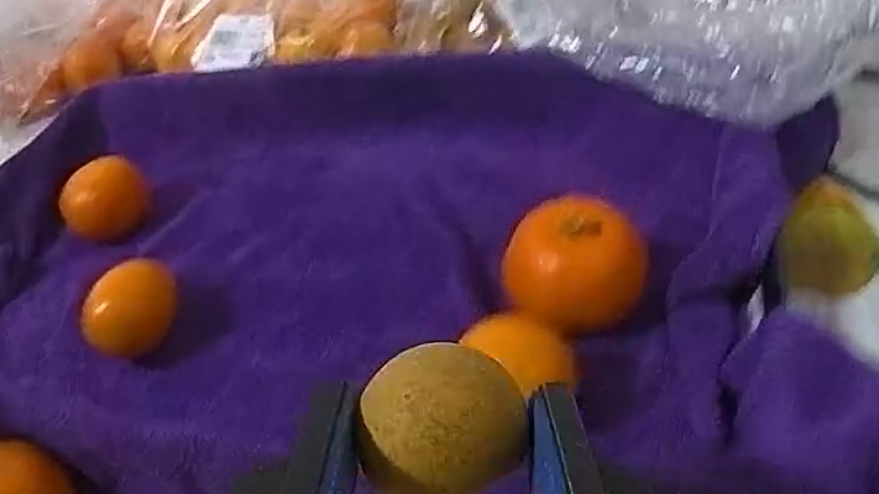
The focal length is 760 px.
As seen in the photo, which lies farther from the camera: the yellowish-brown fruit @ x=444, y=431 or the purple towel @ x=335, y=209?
purple towel
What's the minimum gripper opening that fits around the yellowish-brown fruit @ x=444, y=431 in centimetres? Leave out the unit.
3
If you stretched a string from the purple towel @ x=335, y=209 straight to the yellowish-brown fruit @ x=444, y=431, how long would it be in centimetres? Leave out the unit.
21
